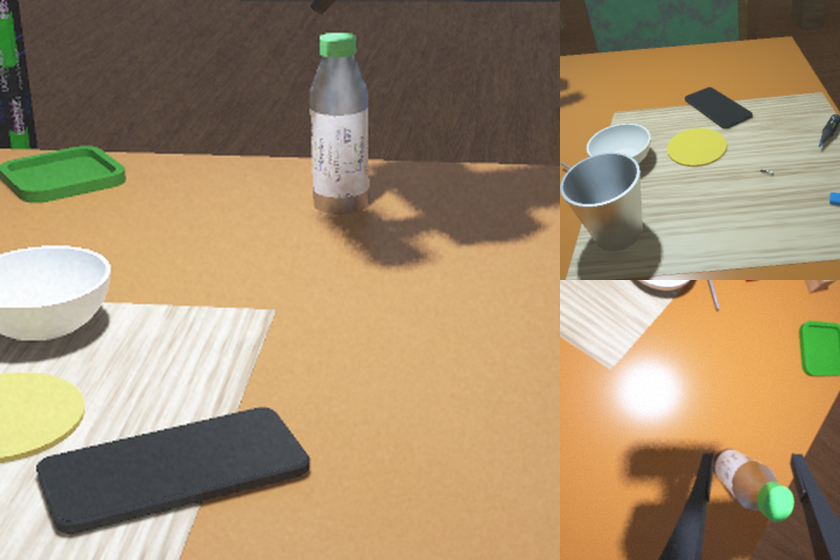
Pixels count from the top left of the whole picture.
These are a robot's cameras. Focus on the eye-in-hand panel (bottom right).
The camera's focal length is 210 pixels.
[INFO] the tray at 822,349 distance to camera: 0.34 m
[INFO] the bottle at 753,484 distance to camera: 0.21 m
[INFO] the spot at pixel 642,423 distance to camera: 0.30 m
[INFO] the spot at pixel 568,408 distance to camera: 0.29 m
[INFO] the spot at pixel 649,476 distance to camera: 0.31 m
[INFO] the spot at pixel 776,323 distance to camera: 0.33 m
